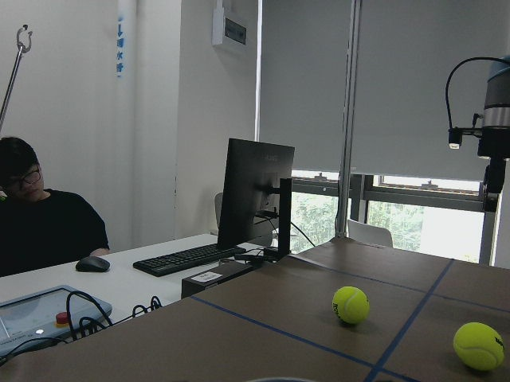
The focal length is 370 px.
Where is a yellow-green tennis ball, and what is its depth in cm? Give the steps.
Location: (479, 345)
Endpoints: (463, 362), (495, 330)
Span in the image = sqrt((495 - 463)**2 + (362 - 330)**2) = 45 px
Real span ~ 6.7 cm
Depth = focal length * real span / span in the image = 370 * 6.7 / 45 = 55.1 cm
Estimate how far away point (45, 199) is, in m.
1.557
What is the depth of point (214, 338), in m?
0.616
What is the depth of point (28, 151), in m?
1.522
